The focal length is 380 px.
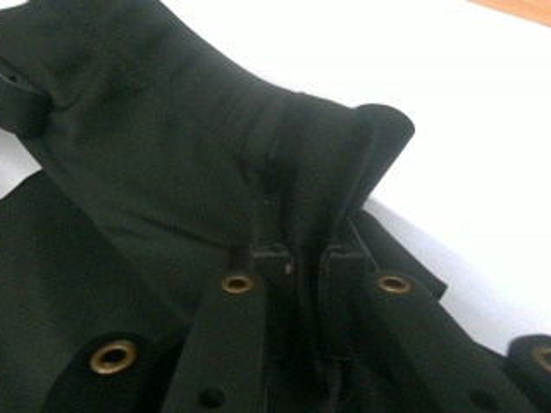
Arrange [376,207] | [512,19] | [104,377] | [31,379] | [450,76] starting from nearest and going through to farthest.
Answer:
1. [104,377]
2. [31,379]
3. [376,207]
4. [450,76]
5. [512,19]

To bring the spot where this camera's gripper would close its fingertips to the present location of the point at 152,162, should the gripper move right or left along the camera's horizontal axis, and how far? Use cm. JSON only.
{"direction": "left", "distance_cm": 4.9}

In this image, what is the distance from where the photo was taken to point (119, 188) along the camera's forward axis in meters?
0.138

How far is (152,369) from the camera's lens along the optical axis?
0.180 feet

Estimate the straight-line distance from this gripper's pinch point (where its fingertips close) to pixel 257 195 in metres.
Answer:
0.017

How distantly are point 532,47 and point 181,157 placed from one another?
262mm

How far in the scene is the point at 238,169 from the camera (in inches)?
5.21

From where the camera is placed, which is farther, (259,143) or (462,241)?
(462,241)

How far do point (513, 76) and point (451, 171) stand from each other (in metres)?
0.099

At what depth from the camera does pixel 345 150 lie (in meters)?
0.094

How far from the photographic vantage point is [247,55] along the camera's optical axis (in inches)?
10.66

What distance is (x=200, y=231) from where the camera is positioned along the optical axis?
0.128m

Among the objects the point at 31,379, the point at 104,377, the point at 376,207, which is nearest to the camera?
the point at 104,377

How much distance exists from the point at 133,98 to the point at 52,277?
0.088 m

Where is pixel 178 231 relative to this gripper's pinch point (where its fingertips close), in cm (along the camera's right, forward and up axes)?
(-3.7, 1.8, -0.2)

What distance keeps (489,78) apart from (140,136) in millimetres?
223

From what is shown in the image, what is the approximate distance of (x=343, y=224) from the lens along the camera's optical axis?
9.1 cm

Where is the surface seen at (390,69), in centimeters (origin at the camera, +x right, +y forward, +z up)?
(7.6, 25.3, 9.1)

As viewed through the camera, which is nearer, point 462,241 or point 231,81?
point 231,81

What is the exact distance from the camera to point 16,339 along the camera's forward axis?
0.470ft

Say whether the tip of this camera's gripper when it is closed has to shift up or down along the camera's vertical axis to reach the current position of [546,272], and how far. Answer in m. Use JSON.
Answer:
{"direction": "down", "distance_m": 0.023}

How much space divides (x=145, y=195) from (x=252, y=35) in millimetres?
199

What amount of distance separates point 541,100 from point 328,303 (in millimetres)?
230

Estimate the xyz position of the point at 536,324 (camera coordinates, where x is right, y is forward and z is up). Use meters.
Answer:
(0.106, 0.157, -0.048)

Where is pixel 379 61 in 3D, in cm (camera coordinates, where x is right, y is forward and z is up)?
(7.1, 25.9, 10.0)

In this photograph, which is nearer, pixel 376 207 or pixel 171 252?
pixel 171 252

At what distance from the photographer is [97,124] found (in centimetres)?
13.7
